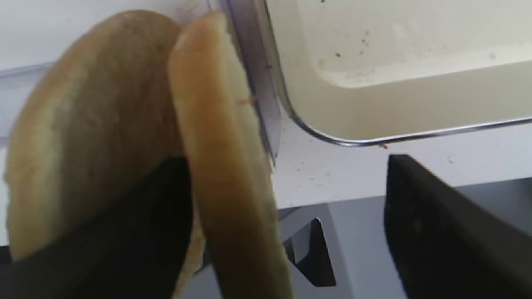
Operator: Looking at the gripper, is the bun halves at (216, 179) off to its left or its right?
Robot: left
